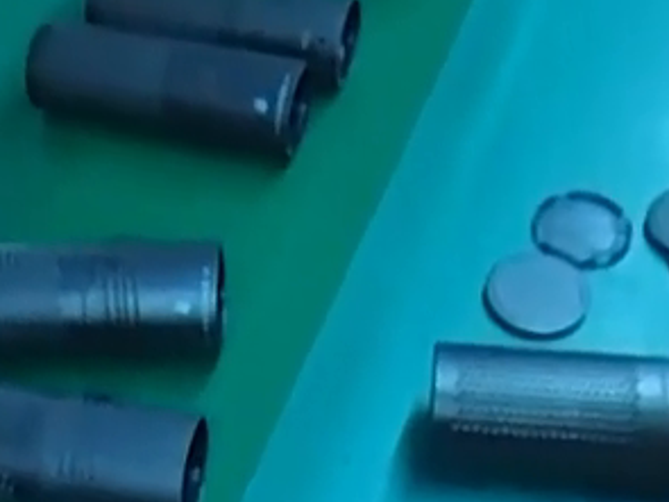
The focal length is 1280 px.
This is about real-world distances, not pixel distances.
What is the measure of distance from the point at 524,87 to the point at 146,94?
0.255 metres

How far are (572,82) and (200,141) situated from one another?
24.4 cm

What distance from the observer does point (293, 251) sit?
75.6 cm

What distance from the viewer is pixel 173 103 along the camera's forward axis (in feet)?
2.362

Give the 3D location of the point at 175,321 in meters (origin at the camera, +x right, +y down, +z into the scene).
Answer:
(-0.077, 0.034, 0.615)

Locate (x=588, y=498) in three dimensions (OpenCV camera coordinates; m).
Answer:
(0.109, 0.106, 0.559)

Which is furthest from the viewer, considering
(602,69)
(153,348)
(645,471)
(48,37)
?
(602,69)

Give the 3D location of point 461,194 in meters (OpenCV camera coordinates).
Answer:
(0.073, -0.033, 0.745)

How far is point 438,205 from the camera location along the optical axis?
73.9 cm

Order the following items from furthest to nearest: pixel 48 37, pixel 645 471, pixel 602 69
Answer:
1. pixel 602 69
2. pixel 48 37
3. pixel 645 471

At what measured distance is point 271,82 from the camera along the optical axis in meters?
0.719

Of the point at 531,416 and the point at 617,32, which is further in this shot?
the point at 617,32

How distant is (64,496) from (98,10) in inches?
13.26

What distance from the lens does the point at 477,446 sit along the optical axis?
0.564 meters

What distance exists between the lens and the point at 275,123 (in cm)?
73.4

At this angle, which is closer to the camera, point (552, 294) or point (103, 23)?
point (552, 294)

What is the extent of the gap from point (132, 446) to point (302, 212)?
0.238 m

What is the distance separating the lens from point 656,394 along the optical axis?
1.851ft

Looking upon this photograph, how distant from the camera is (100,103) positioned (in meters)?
0.737

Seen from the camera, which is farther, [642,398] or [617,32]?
[617,32]

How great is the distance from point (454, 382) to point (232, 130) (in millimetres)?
235

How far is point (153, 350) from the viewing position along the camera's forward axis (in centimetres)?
62.9

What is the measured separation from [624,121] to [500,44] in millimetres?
124
